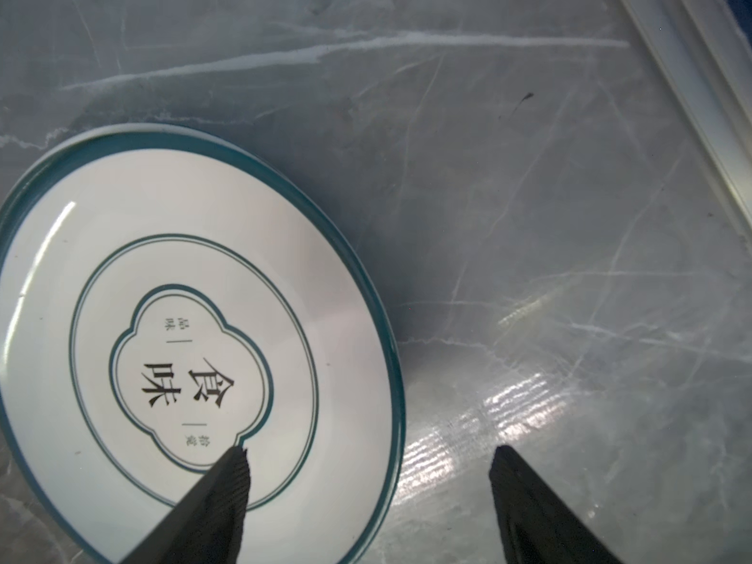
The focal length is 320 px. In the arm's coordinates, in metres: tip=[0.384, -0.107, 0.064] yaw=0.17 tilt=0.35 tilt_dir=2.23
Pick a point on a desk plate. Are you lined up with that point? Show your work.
Desk plate: pixel (176, 249)
Going straight down, the gripper lands at: (381, 422)
Gap right in the image ≈ -0.082 m
Gap up in the image ≈ 0.055 m
Image right, in the arm's axes = (cos(yaw), sin(yaw)) = (cos(0.17), sin(0.17)) = (0.986, 0.169)
Image up, in the arm's axes = (-sin(yaw), cos(yaw)) = (-0.169, 0.986)
Move = gap right × image right + gap up × image up = -0.082 × (0.986, 0.169) + 0.055 × (-0.169, 0.986) = (-0.090, 0.040) m
Goal = tip + move = (0.384, -0.107) + (-0.090, 0.040) = (0.294, -0.067) m
Length of the move = √((-0.090)² + 0.040²) = 0.098 m
Lined up (within 0.02 m)? 0.098 ≥ 0.02, so no
